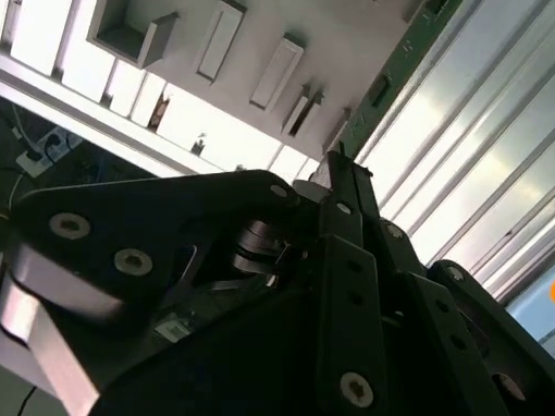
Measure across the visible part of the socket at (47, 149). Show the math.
True size ≈ 7.4 cm
Endpoints: (40, 140), (57, 161)
Size in pixels = sqrt((57 - 40)^2 + (161 - 140)^2) = 27 px
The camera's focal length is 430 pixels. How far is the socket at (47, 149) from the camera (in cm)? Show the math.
Depth = focal length * true size / size in pixels = 430 * 7.4 / 27 = 117.9 cm
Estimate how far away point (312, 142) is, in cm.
34.5
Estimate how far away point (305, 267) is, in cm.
10.0
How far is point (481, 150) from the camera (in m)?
0.351
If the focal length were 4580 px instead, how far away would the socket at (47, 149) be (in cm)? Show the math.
Depth = focal length * true size / size in pixels = 4580 * 7.4 / 27 = 1255.3 cm
